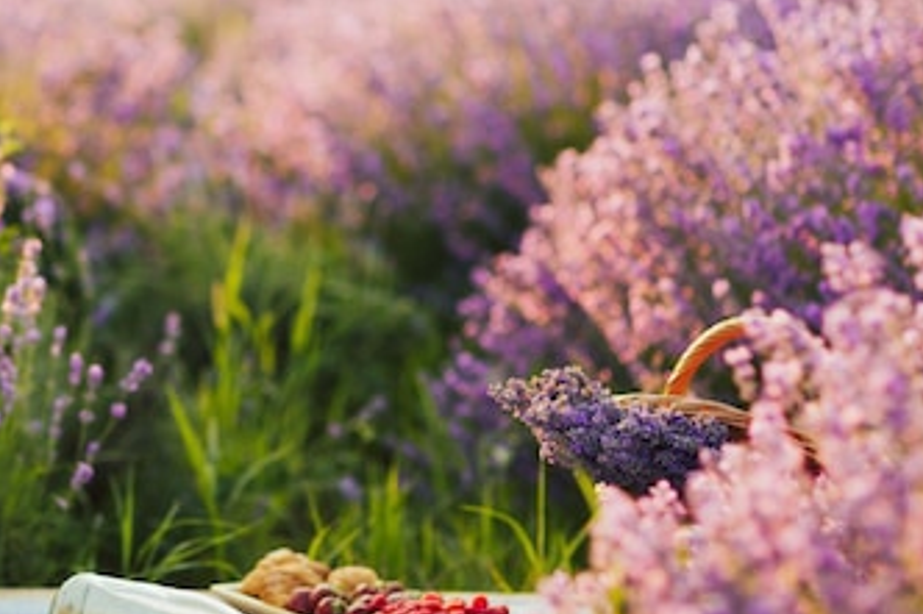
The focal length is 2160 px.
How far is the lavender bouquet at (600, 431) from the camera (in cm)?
328.5
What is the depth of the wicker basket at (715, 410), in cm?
339.1
